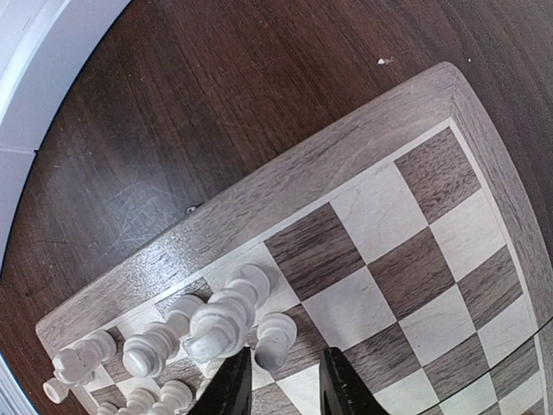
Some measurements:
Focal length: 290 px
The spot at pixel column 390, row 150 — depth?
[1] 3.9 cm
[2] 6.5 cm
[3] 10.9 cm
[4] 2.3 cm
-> 3
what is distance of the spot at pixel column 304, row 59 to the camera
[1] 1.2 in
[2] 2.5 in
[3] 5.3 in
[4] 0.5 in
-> 3
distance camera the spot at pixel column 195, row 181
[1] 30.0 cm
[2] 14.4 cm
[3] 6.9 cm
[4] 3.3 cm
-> 2
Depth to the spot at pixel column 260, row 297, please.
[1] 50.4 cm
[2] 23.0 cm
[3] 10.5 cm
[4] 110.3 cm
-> 3
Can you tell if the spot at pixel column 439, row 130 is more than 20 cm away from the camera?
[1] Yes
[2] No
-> 2
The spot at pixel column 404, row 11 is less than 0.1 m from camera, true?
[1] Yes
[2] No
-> 2
